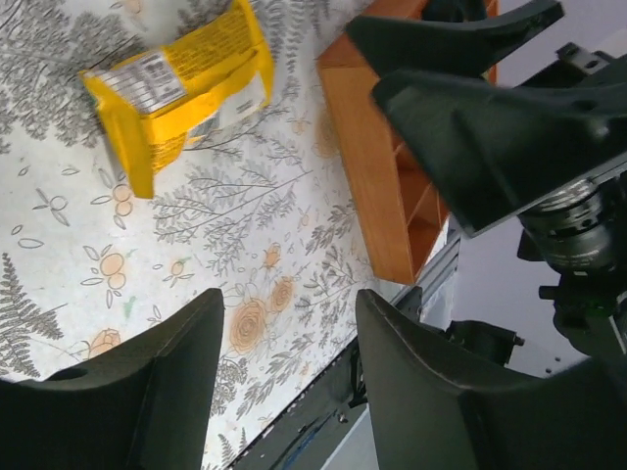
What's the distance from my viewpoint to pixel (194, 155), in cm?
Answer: 24.2 centimeters
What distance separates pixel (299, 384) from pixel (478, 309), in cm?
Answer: 54.0 centimeters
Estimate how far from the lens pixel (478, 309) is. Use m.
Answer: 0.820 meters
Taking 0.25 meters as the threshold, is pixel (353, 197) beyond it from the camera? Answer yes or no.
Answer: Yes
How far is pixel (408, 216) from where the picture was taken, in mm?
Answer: 420 millimeters
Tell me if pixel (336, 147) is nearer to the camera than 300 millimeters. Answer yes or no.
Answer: No
